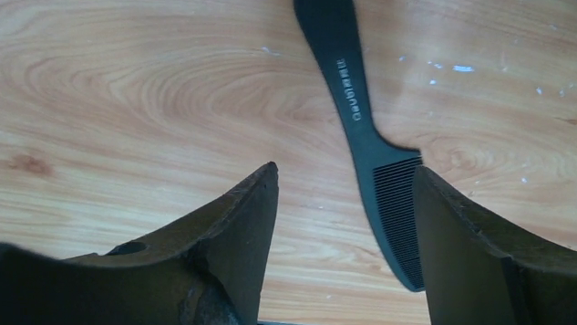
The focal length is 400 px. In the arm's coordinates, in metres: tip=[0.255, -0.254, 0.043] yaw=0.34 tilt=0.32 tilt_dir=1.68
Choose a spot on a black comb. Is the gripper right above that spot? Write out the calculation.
Black comb: pixel (385, 162)
Going straight down, the gripper lands at: (339, 127)
Error right in the picture ≈ 0.022 m
Error up in the picture ≈ -0.019 m
Picture right, in the arm's axes = (cos(yaw), sin(yaw)) = (cos(0.34), sin(0.34)) = (0.943, 0.333)
Picture up, in the arm's axes = (-sin(yaw), cos(yaw)) = (-0.333, 0.943)
Move = error right × picture right + error up × picture up = 0.022 × (0.943, 0.333) + (-0.019) × (-0.333, 0.943) = (0.027, -0.011) m
Goal = tip + move = (0.255, -0.254) + (0.027, -0.011) = (0.282, -0.265) m
Distance to move = √(0.027² + (-0.011)²) = 0.029 m
Lined up (within 0.02 m)? 0.029 ≥ 0.02, so no
